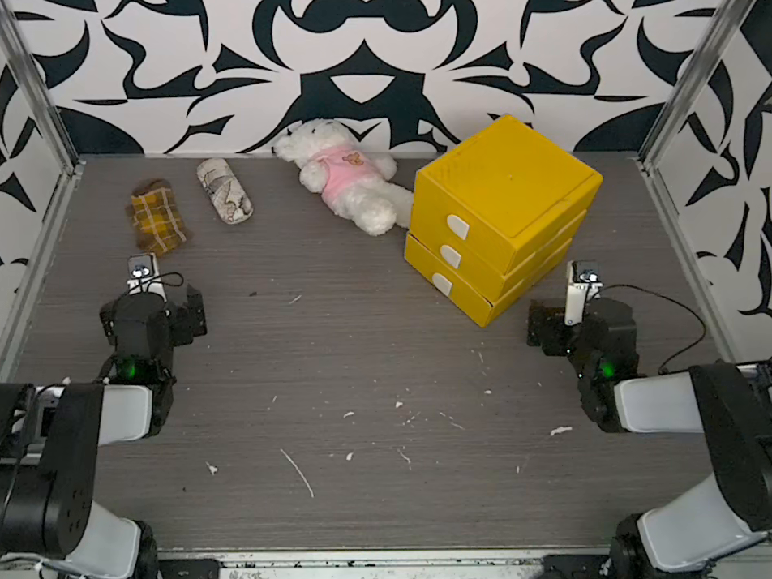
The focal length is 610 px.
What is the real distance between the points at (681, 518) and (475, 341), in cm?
40.8
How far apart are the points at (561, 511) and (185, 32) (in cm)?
93.6
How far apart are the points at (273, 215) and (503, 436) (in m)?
0.534
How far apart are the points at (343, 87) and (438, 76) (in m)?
0.177
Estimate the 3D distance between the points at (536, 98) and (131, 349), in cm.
86.6
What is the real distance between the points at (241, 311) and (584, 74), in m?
0.756
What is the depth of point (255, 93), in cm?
115.8
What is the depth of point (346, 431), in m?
0.891
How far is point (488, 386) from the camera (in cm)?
93.1
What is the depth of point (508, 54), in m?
1.103
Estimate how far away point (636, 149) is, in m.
1.277
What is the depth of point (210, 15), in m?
1.033
